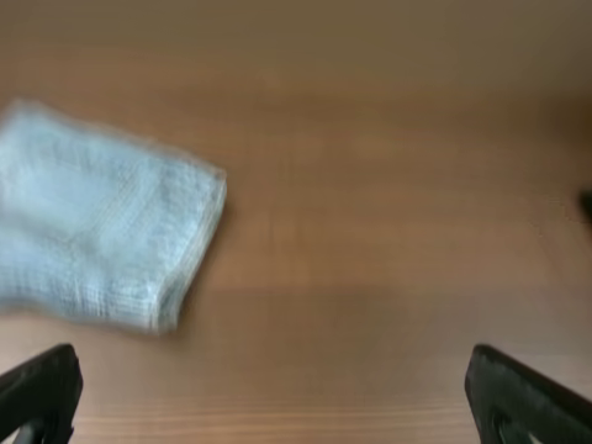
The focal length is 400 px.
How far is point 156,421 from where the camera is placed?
340 millimetres

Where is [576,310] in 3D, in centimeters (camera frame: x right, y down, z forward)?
(33.7, 10.6, 49.4)

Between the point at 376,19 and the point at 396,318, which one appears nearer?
the point at 396,318

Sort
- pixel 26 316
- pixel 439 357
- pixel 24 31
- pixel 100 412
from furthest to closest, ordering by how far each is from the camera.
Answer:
pixel 24 31 → pixel 439 357 → pixel 26 316 → pixel 100 412

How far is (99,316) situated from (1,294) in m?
0.090

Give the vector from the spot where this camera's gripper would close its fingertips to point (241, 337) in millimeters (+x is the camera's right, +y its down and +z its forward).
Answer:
(-50, 81, 301)

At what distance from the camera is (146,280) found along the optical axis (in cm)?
35.3

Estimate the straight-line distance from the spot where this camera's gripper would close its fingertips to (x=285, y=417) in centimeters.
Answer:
30.4

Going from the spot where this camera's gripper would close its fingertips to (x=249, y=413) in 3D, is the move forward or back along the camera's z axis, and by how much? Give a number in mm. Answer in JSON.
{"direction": "forward", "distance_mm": 264}

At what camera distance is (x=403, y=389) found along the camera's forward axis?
0.399 meters

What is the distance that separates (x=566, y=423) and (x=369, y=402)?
0.350m

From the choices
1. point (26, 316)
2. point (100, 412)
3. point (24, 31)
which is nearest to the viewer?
point (100, 412)

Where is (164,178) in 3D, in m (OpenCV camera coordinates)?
(-0.143, -0.047, 0.428)

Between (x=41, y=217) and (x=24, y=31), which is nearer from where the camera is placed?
(x=41, y=217)

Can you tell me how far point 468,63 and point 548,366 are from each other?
0.487 m

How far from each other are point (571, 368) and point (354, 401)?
255 mm

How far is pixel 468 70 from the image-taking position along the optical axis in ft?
2.284

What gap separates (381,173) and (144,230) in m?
0.325

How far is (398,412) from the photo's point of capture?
385 mm

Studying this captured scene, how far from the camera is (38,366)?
7.7 cm

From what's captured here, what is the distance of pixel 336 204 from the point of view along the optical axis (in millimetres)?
516

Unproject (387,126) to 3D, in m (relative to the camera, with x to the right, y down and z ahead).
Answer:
(0.140, -0.147, 0.623)

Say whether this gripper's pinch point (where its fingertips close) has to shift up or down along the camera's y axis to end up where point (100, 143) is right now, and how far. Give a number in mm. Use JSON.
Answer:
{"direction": "up", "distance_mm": 123}

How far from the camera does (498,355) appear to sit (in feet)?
0.283

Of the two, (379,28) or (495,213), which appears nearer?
(495,213)

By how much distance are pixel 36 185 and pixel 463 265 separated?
0.496 m

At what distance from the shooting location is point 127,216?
0.411 metres
